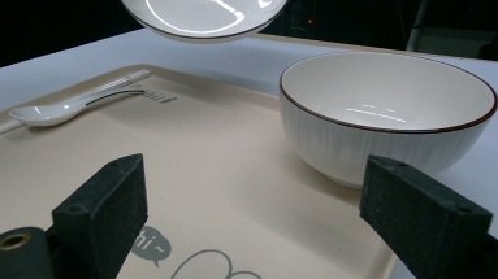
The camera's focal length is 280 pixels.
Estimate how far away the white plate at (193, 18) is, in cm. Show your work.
Real span ≈ 13.7 cm
Opposite edges: (138, 19), (272, 19)
Apparent span = 272 - 138 = 134 px
Distance = focal length × real span / apparent span = 280 × 13.7 / 134 = 28.6 cm
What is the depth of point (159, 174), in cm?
21.7
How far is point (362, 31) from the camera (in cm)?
138.3
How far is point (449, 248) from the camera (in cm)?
6.6
